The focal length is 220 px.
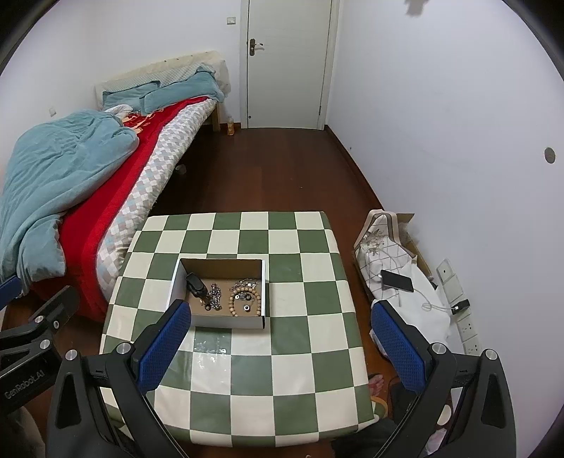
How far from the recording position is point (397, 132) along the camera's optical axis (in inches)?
38.93

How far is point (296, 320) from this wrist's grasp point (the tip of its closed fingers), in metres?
0.32

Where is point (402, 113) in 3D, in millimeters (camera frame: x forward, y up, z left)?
(899, 687, -664)

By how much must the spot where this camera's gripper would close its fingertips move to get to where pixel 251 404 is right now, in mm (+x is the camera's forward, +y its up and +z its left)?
(172, -256, 53)

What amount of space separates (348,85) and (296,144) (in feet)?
2.53

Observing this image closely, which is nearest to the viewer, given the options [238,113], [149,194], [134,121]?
[149,194]

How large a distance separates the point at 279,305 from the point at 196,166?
156.4 centimetres

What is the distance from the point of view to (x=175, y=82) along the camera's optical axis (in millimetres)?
1502

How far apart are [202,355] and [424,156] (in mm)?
1124

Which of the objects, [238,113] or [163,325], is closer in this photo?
[163,325]

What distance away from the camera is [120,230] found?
539mm

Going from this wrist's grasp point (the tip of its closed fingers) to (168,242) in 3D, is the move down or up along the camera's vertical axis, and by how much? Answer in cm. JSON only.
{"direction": "up", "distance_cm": 2.9}

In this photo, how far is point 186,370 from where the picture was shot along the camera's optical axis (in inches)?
13.01

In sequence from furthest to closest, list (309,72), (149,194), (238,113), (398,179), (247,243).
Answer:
1. (238,113)
2. (309,72)
3. (398,179)
4. (149,194)
5. (247,243)

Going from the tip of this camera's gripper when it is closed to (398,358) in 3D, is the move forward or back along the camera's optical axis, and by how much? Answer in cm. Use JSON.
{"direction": "back", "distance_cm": 5.4}

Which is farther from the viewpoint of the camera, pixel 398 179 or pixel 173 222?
pixel 398 179

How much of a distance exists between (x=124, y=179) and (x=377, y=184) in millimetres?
1417

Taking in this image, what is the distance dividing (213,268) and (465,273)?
868 mm

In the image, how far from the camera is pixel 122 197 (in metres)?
0.60

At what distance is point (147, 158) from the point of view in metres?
0.79

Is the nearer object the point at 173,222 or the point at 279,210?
the point at 173,222

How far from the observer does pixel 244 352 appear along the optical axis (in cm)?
36.9

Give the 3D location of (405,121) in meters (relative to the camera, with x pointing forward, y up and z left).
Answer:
(0.892, 0.631, -0.665)

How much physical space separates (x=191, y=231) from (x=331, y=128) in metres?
2.08

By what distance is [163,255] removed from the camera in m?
0.50

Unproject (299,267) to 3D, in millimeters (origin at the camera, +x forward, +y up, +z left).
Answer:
(506, -67, -44)

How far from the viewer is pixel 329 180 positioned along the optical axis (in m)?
1.56
